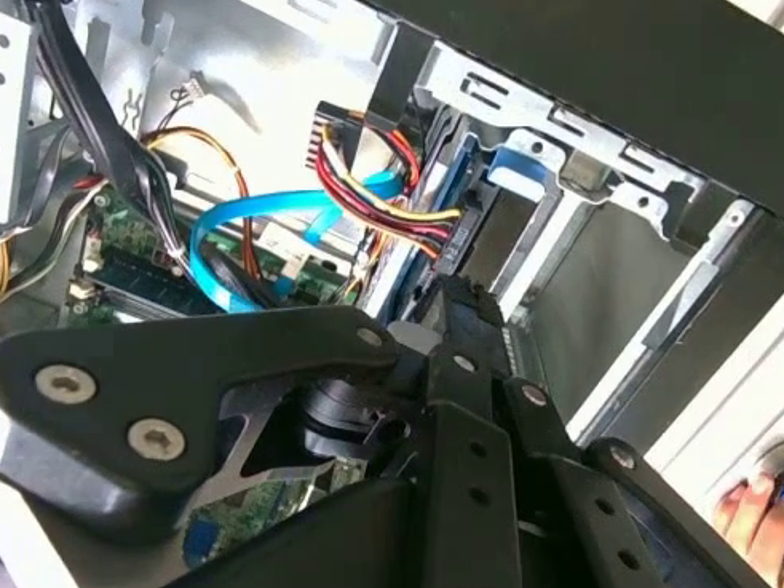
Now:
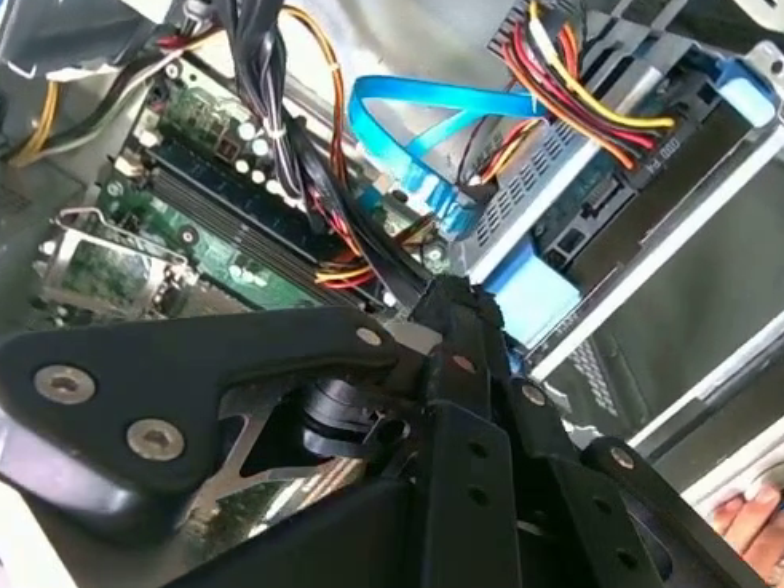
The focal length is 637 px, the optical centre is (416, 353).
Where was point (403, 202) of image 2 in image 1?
[333, 270]
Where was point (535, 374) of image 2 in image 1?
hidden
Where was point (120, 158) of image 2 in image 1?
[72, 285]
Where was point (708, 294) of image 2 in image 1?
[604, 322]
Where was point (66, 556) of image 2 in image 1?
on the gripper
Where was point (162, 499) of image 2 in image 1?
on the gripper
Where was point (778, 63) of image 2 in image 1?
[537, 144]
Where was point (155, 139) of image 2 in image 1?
[96, 264]
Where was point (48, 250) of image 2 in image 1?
hidden
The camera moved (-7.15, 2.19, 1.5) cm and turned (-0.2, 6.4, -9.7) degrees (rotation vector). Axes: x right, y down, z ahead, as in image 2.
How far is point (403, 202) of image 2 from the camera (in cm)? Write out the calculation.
Same point in image 1: (333, 270)
Lens distortion: small
Without the rotation = (333, 270) rotated by (0.2, -6.4, 9.7) degrees = (275, 247)
Disparity in x = 275 - 403 = -128 px
Pixels from centre = 275 - 416 = -141 px
Depth = (focal length × move right - pixels from centre × move ahead) / disparity = (637 × (-7.15) - (-141) × 1.5) / (-128) = (-4554.55 - (-211.5)) / (-128) = -4343.05 / (-128) = 33.9 cm
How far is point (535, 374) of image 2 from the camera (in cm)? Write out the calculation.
Same point in image 1: hidden, so can't triangulate
Depth by eye ≈ 22.2 cm
